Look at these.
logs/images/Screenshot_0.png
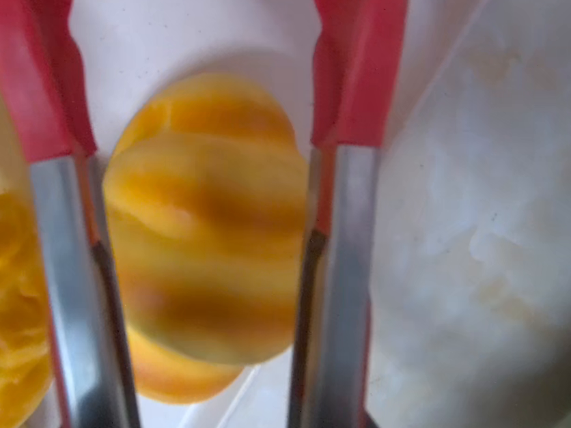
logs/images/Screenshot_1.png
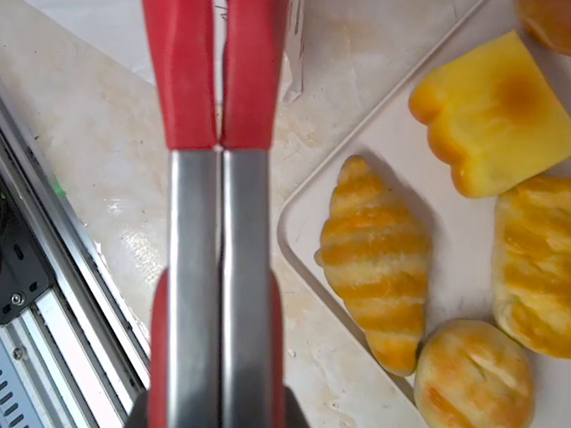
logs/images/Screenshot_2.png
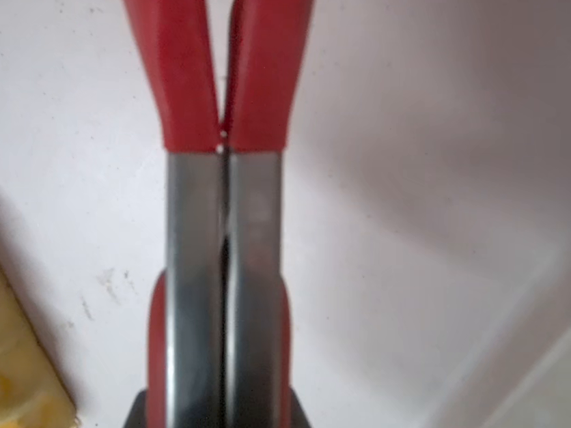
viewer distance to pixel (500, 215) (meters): 0.123
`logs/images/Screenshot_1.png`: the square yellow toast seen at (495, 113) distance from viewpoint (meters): 0.337
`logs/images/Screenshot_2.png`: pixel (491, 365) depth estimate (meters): 0.143
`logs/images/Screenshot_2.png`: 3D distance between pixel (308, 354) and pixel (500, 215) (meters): 0.070
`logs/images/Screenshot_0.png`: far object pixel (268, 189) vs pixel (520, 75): pixel (520, 75)
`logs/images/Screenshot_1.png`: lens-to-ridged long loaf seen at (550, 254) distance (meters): 0.343
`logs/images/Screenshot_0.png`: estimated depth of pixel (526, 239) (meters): 0.191
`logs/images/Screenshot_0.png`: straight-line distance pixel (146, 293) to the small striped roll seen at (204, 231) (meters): 0.019
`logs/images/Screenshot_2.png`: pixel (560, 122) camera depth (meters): 0.111
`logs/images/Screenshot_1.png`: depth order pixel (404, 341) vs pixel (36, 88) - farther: pixel (36, 88)
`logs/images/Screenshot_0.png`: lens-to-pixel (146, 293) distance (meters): 0.105
